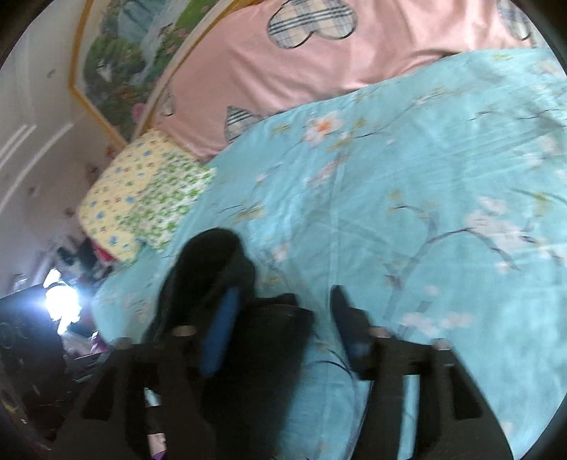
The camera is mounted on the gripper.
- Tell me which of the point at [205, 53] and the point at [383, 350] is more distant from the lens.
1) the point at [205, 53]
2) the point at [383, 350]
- 1
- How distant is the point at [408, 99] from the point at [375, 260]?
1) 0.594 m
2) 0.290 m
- 2
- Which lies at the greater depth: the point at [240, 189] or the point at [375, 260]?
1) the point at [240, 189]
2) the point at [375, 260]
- 1
